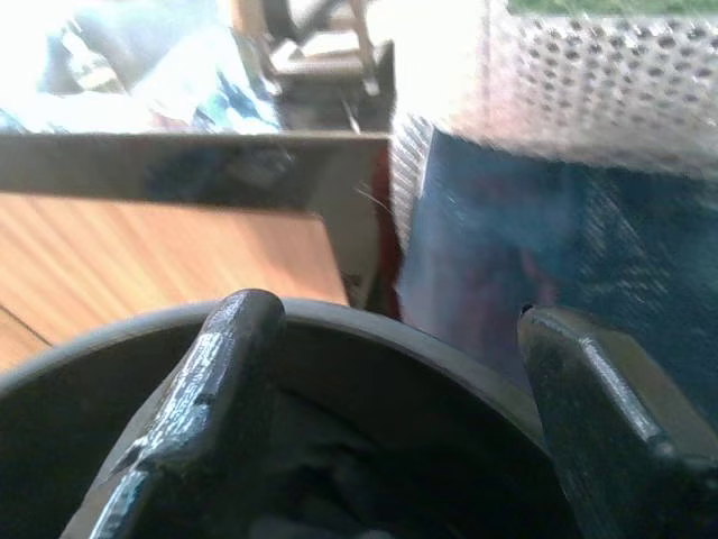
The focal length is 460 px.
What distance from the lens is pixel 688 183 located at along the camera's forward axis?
18.8 centimetres

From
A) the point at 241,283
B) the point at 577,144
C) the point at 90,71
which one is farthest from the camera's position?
the point at 90,71

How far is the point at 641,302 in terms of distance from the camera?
0.24 metres

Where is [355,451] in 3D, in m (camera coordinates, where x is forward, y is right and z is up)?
(0.172, -0.003, -0.069)

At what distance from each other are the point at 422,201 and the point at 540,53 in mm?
158

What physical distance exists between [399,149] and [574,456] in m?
0.27

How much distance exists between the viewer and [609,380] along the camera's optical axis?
0.220 feet

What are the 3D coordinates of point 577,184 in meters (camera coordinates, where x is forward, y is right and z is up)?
(0.214, 0.101, 0.040)

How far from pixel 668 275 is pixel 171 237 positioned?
1.728 ft

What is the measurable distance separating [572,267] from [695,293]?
5.7 cm

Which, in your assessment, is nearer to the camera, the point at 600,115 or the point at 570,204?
the point at 600,115

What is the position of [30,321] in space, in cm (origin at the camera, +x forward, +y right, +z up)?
(95.0, -69.5, -11.0)

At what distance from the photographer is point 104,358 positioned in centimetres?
16.8

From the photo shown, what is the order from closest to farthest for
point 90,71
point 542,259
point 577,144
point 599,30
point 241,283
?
point 599,30 → point 577,144 → point 542,259 → point 241,283 → point 90,71

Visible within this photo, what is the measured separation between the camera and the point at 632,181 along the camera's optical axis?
19.9 centimetres

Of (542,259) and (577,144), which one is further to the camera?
(542,259)

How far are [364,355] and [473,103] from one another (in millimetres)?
131

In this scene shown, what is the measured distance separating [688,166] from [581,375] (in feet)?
0.51

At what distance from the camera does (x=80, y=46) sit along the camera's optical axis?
2.653ft

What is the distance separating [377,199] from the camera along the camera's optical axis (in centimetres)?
40.3

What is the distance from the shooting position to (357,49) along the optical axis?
1.295ft

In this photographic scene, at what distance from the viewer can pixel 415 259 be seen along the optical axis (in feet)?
1.25

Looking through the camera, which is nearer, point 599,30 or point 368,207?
point 599,30
